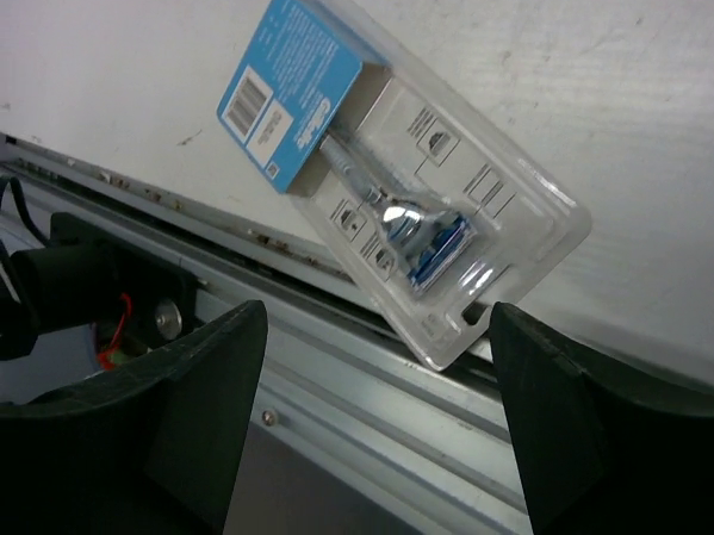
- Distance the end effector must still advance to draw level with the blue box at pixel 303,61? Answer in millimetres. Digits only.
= 133
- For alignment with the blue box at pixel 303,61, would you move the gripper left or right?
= left
